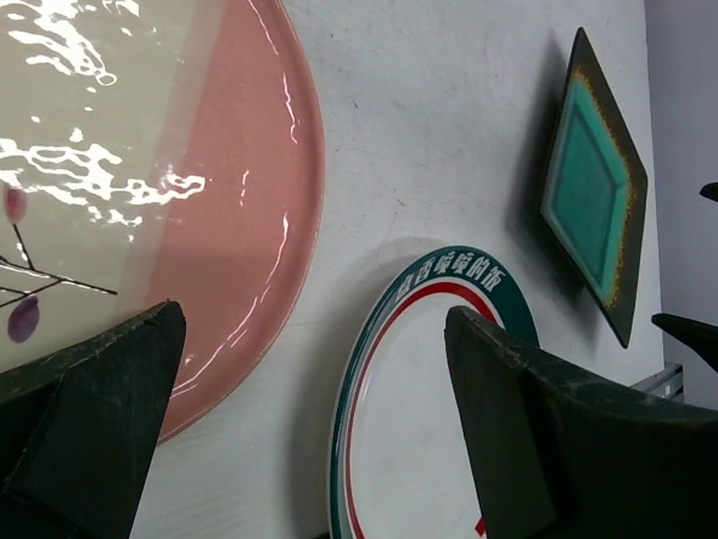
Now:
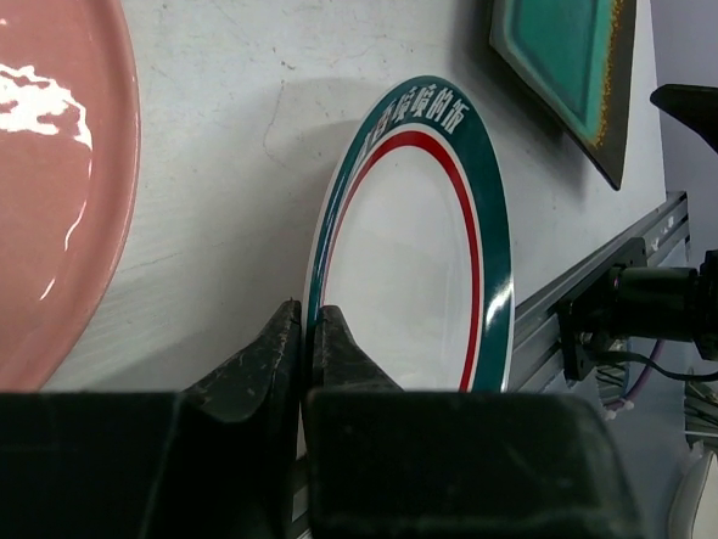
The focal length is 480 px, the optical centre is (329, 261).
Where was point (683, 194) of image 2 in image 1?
[679, 366]
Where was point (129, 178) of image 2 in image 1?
[305, 261]
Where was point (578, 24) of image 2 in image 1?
[600, 207]
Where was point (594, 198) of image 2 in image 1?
[603, 352]
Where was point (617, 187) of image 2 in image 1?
[625, 346]
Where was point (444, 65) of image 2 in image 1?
[500, 221]
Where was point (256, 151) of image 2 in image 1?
[371, 259]
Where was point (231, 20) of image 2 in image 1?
[373, 165]
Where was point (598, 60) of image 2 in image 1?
[614, 237]
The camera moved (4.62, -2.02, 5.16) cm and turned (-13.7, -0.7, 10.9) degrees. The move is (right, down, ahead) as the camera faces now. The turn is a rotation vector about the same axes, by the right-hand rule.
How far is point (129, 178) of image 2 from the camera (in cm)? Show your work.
Same point in image 1: (305, 261)
Lens distortion: small
Corrected for the turn = (305, 261) rotated by (13.7, 0.7, -10.9) degrees = (300, 149)
Disparity in x = 300 − 129 = 171 px
Pixels from centre = 300 − 329 = -29 px
Depth = (focal length × move right − pixels from centre × move ahead) / disparity = (480 × 4.62 − (-29) × 5.16) / 171 = (2217.6 − (-149.64)) / 171 = 2367.24 / 171 = 13.8 cm
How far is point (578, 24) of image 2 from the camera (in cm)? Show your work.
Same point in image 1: (600, 207)
Lens distortion: small
Corrected for the turn = (600, 207) rotated by (13.7, 0.7, -10.9) degrees = (600, 28)
Disparity in x = 600 − 578 = 22 px
Pixels from centre = 600 − 329 = 271 px
Depth = (focal length × move right − pixels from centre × move ahead) / disparity = (480 × 4.62 − 271 × 5.16) / 22 = (2217.6 − 1398.36) / 22 = 819.24 / 22 = 37.2 cm
